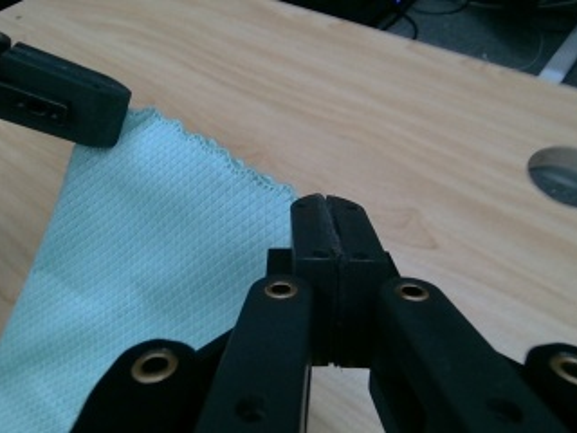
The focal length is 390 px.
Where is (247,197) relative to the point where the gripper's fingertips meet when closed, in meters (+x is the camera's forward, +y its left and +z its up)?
(0.022, 0.024, 0.013)

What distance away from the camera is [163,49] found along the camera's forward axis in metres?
0.351

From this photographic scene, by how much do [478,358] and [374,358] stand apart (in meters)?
0.026

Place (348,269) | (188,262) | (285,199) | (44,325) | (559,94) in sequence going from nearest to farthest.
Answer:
(348,269) → (285,199) → (188,262) → (44,325) → (559,94)

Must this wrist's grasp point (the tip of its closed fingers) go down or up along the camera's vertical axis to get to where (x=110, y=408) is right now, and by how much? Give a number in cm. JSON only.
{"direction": "down", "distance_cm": 1.7}

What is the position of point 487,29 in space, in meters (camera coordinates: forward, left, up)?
(1.450, -0.745, 0.699)

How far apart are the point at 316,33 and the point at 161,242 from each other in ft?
0.885

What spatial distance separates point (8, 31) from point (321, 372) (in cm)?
45.6

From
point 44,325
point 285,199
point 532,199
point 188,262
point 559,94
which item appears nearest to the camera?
point 285,199

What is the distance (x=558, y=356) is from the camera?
56 mm

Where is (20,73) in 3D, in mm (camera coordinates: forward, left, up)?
(130, 89, 48)

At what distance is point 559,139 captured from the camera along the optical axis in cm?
24.7

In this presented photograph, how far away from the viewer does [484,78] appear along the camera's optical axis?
0.289m

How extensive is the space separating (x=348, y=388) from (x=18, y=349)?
0.484 feet

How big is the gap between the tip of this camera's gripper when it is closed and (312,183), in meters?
0.133

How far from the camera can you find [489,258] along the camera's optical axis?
20.1cm

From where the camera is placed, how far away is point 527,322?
180mm

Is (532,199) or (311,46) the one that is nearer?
(532,199)

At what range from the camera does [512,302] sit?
0.186 metres

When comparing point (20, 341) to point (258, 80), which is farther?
point (258, 80)

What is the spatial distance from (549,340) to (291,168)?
163 millimetres

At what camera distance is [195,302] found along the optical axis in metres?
0.148

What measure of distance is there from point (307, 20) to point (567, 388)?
1.213 feet

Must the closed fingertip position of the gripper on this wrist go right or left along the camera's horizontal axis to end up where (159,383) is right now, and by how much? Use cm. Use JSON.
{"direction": "left", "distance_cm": 2.7}

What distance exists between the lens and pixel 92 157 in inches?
6.11

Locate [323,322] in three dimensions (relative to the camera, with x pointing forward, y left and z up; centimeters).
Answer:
(7.8, -0.7, -2.1)

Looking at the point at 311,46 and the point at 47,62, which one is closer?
the point at 47,62
